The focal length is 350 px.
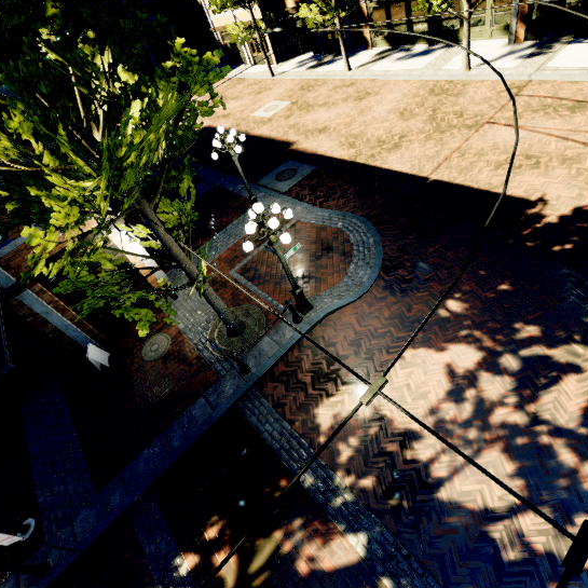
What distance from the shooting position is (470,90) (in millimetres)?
15672

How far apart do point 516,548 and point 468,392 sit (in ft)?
8.47

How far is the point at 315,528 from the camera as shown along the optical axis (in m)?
6.60

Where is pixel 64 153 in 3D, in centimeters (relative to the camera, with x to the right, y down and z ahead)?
(-317, -194, 471)

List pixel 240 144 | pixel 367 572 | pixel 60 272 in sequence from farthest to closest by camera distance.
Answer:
pixel 240 144 → pixel 60 272 → pixel 367 572

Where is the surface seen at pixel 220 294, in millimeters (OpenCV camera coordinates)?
(-2440, -25, 11556)

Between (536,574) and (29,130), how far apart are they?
9259 mm

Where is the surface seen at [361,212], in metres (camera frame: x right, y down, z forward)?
(2.45, -2.97, 12.28)

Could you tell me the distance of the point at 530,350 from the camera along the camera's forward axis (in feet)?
24.3

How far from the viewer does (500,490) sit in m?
6.08

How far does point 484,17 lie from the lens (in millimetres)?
17941

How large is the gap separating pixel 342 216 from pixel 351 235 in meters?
1.18

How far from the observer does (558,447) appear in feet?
20.3

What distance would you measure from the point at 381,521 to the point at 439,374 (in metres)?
3.11

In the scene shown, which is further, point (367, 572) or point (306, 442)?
point (306, 442)

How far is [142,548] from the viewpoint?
7332mm

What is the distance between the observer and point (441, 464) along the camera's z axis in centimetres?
660

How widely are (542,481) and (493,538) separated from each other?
50.4 inches

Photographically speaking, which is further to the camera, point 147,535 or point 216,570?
point 147,535

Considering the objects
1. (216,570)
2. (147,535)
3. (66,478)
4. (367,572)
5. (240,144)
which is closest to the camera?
(216,570)

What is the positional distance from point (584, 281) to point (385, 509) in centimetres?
685

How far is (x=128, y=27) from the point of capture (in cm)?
406
